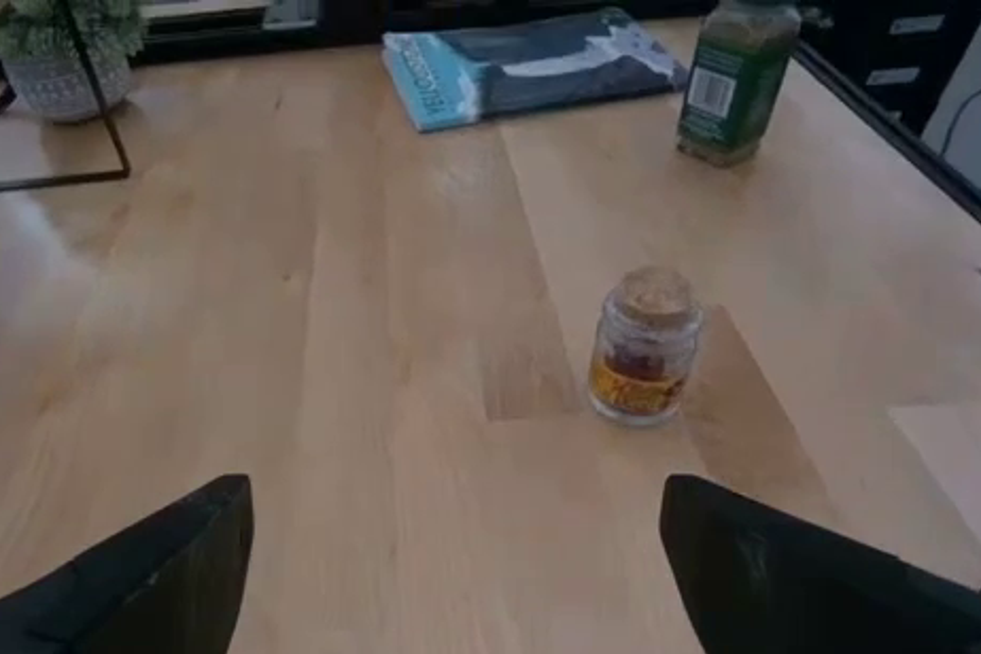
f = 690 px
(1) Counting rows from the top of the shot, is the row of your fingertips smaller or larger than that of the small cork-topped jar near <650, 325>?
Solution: The row number is larger for the fingertips.
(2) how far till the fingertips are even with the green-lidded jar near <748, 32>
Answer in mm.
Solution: About 339 millimetres, forward only.
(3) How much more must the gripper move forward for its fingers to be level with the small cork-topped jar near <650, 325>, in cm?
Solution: Estimated 15.8 centimetres.
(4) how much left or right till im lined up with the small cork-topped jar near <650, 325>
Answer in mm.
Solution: 86 millimetres right to line up with the small cork-topped jar near <650, 325>.
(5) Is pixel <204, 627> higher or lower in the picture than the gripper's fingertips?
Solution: Pixel <204, 627> is lower in the picture.
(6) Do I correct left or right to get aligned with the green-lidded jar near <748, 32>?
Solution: I'd say right.
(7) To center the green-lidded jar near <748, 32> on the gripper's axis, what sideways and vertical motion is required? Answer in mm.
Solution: Aligning the claw with the green-lidded jar near <748, 32> in the tool frame takes 188 millimetres right and 114 millimetres up.
